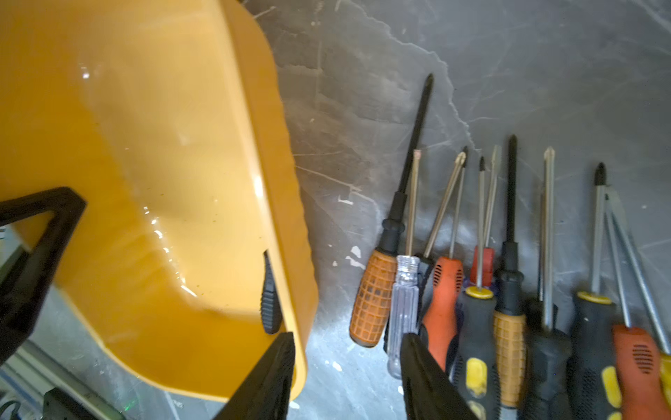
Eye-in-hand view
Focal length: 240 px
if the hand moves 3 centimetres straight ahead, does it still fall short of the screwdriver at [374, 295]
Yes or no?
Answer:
Yes
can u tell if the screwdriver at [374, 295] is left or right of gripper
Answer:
Right
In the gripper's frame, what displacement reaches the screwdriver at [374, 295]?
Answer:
2.2 centimetres right, 3.5 centimetres down and 6.1 centimetres forward
